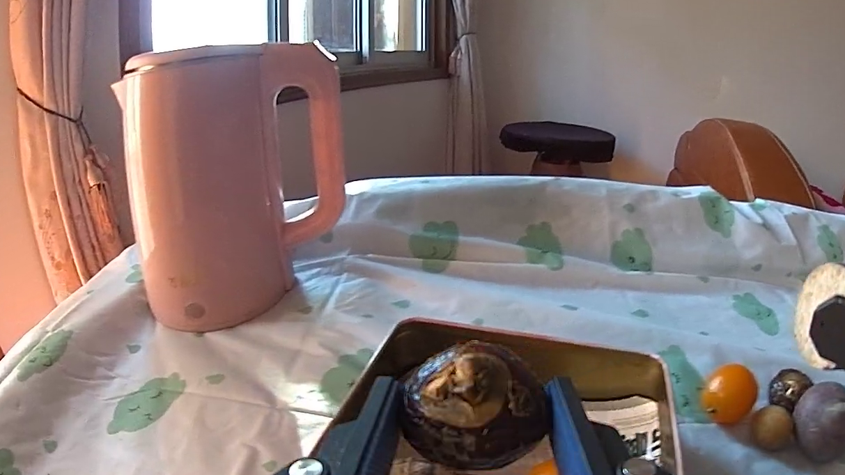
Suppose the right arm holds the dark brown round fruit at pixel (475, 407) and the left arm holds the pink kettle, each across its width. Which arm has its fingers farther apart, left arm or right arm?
left arm
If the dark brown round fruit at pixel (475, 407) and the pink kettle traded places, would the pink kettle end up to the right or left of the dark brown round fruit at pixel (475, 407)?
right
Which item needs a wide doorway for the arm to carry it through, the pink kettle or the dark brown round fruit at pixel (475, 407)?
the pink kettle
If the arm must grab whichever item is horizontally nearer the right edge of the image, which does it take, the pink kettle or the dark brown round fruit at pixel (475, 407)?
the dark brown round fruit
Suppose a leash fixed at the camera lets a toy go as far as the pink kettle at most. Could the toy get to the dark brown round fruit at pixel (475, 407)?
yes
